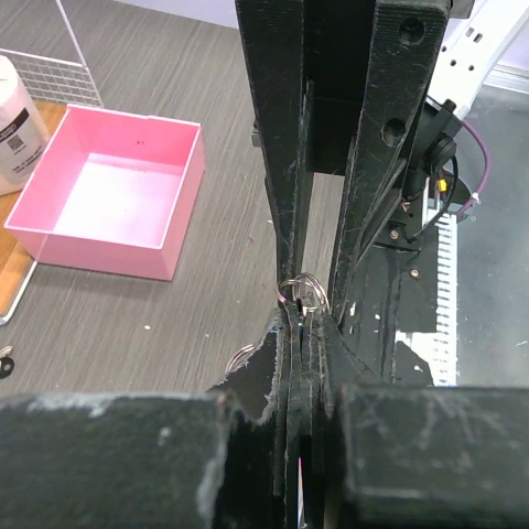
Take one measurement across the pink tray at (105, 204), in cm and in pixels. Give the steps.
Physical span ~ 17.8 cm
Edges: (94, 269), (116, 113)
Span in the image = sqrt((116 - 94)**2 + (269 - 113)**2) = 158 px
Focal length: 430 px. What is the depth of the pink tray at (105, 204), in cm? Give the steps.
Distance from the camera = focal length * physical span / span in the image = 430 * 17.8 / 158 = 48.4 cm
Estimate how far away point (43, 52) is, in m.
0.617
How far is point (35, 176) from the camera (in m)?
0.434
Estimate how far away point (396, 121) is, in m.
0.153
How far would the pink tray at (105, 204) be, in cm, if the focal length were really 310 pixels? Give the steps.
Distance from the camera = focal length * physical span / span in the image = 310 * 17.8 / 158 = 34.9 cm
